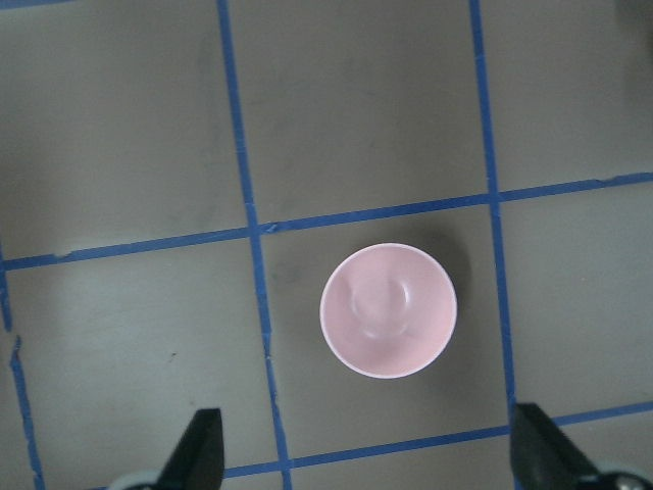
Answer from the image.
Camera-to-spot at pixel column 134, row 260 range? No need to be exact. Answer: 45 cm
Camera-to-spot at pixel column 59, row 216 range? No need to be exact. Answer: 44 cm
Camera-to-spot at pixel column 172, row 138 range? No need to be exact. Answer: 44 cm
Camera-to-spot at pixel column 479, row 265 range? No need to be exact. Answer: 47 cm
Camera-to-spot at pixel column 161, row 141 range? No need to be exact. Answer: 44 cm
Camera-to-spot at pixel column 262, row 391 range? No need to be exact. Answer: 47 cm
